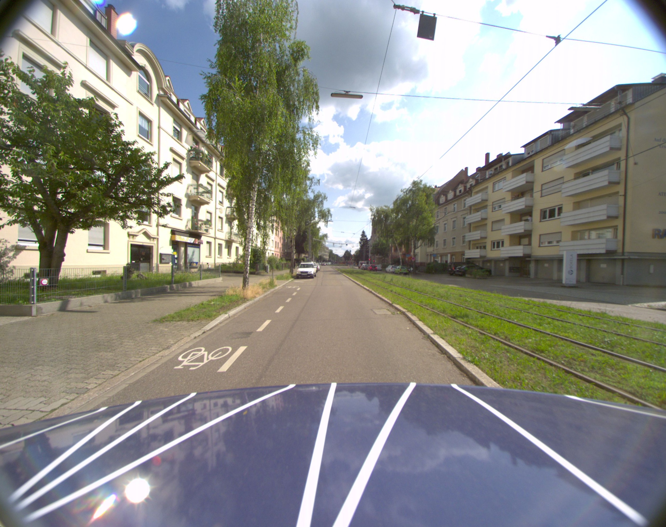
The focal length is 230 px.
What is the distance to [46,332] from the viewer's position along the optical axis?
4.92 metres

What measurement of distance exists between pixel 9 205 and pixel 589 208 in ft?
121

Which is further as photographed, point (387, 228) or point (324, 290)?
point (387, 228)

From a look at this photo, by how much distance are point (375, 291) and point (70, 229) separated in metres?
12.2

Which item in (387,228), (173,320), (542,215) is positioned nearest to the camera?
(173,320)

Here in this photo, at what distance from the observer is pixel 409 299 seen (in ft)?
33.7

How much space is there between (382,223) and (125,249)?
3947 centimetres

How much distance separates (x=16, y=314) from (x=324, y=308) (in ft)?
25.0

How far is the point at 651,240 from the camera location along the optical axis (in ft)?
61.4

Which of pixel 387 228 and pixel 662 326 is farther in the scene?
pixel 387 228

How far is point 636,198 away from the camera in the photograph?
1862 cm

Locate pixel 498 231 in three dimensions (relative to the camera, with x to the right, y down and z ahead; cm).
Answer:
(2306, -479, 3277)

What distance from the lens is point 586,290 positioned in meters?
17.3

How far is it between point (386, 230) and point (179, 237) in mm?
34301

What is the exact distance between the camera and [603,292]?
1602cm

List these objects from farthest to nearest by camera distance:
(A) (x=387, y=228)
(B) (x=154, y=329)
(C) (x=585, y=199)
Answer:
(A) (x=387, y=228)
(C) (x=585, y=199)
(B) (x=154, y=329)

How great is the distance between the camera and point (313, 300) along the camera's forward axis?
33.6 feet

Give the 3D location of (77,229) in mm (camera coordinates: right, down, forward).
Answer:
(-8626, -1223, 7868)

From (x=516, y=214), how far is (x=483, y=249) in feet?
20.5

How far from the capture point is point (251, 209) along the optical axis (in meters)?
10.2

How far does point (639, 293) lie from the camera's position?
15486 mm

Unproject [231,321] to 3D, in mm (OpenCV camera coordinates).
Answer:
(-3017, 1617, 6878)

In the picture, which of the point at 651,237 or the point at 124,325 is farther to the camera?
the point at 651,237
